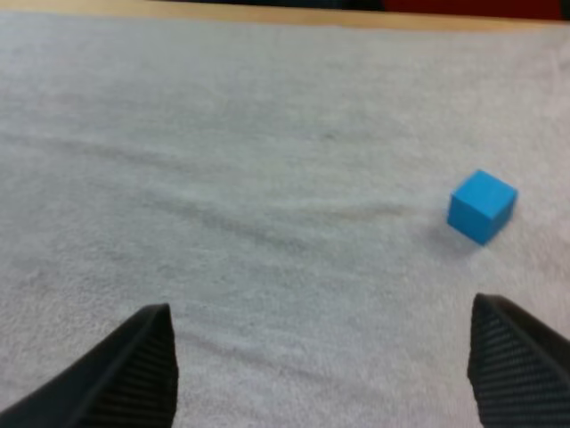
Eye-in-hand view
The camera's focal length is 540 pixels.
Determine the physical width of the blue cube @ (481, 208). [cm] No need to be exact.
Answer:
5 cm
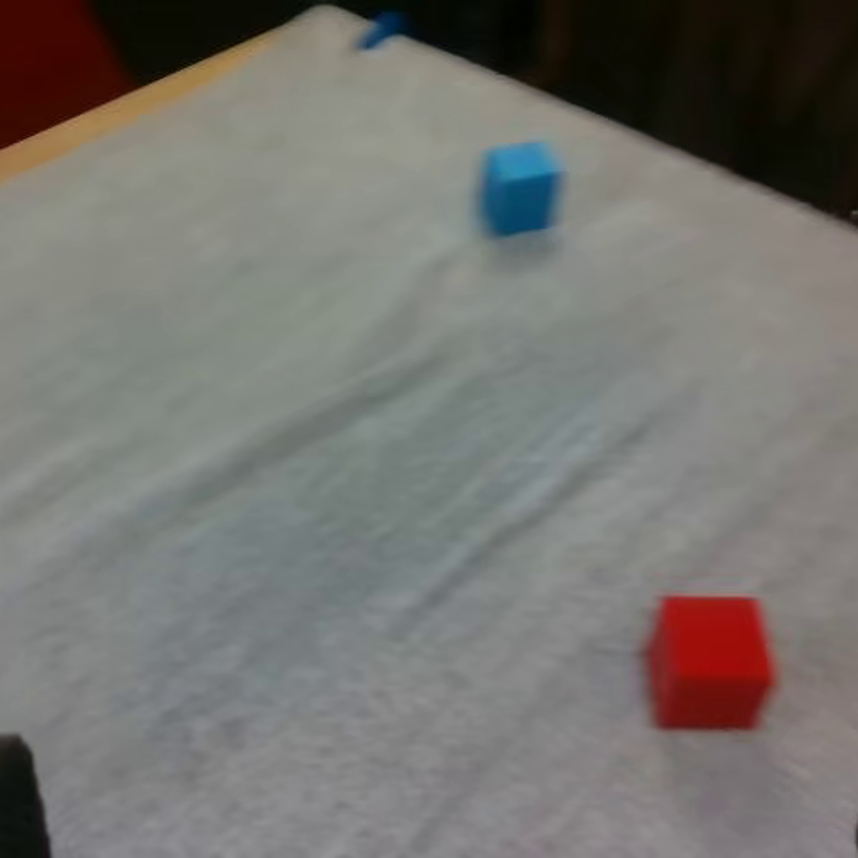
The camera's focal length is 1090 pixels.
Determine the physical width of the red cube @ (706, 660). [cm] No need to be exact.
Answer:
5 cm
